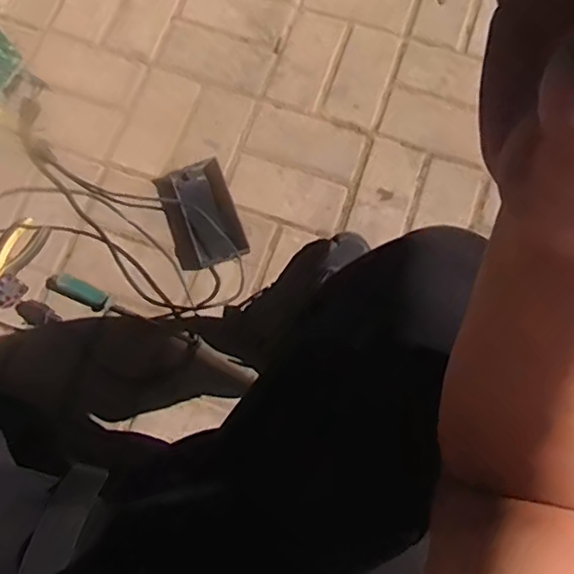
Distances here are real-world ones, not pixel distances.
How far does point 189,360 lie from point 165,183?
0.926 ft

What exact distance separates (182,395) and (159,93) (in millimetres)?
506

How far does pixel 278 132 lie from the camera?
37.74 inches

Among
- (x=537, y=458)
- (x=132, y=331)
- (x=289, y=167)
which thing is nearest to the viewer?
(x=537, y=458)

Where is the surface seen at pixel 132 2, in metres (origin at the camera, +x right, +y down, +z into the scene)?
(-0.269, -0.498, 1.016)

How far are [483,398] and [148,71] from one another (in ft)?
2.885

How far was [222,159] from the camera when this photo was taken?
942 mm

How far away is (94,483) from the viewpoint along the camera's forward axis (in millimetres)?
490

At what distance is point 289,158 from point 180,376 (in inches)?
15.39

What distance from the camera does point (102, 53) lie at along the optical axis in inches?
39.20

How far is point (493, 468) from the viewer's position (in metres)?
0.313

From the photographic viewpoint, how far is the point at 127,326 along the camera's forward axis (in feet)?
2.799

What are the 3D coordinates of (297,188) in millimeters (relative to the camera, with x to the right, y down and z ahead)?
(17, -159, 939)

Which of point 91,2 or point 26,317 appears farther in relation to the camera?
point 91,2

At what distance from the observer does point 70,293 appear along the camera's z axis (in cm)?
87.6

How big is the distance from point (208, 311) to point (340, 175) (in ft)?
1.008

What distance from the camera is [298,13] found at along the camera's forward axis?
1.021 metres

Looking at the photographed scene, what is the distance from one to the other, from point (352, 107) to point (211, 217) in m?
0.305

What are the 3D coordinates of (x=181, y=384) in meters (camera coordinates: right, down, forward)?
(-0.154, 0.142, 0.847)

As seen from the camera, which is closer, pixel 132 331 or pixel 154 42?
pixel 132 331

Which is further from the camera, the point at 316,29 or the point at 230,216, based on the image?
the point at 316,29

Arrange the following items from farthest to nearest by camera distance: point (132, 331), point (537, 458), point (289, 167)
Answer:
point (289, 167), point (132, 331), point (537, 458)

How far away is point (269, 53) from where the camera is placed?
39.37 inches
